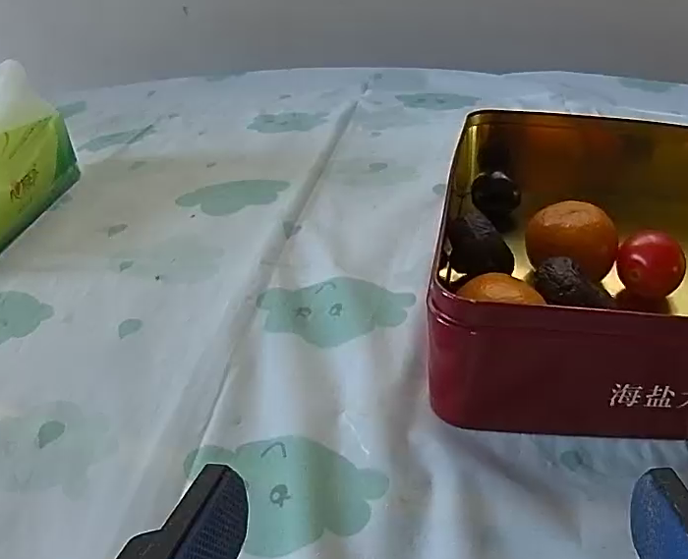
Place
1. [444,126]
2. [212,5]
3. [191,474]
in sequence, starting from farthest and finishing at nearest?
1. [212,5]
2. [444,126]
3. [191,474]

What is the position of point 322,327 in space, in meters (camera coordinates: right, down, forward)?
(-0.009, 0.019, 0.245)

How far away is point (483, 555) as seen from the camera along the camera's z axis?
154mm

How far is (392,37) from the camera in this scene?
0.660m

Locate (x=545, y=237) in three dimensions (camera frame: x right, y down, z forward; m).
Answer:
(0.083, -0.018, 0.241)

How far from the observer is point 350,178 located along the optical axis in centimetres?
36.3

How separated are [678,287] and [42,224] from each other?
14.41 inches

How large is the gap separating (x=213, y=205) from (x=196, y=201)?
15mm

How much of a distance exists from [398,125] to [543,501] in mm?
324

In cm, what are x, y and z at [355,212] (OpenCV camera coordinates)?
(0.6, -3.6, 32.5)

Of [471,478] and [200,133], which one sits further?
[200,133]

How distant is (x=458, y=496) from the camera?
171 mm

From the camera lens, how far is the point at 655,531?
0.301 ft

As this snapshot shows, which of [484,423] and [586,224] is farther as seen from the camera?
[586,224]

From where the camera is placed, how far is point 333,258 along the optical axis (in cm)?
28.8

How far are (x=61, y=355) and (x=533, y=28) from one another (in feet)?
1.928

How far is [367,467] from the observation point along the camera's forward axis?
7.26 inches

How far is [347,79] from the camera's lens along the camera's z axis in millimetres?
538

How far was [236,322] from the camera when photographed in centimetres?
25.4

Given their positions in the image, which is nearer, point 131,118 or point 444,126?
point 444,126

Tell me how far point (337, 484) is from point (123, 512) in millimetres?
71

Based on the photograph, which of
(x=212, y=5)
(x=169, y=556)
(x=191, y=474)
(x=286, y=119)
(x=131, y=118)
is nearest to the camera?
(x=169, y=556)

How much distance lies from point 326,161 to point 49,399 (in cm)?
23.0
